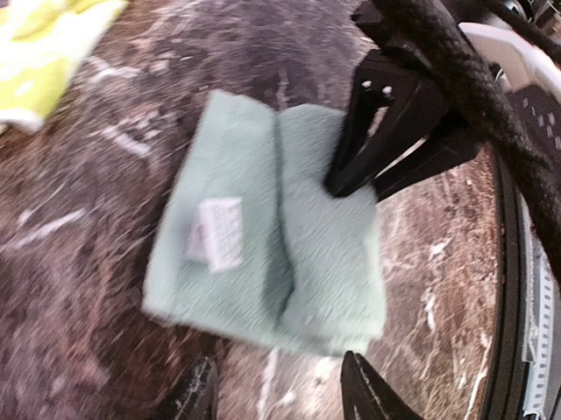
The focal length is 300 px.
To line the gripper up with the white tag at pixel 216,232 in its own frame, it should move 0.026 meters to the left and 0.028 meters up.
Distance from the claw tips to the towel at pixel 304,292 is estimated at 0.038 meters.
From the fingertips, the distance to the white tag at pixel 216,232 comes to 0.062 meters.
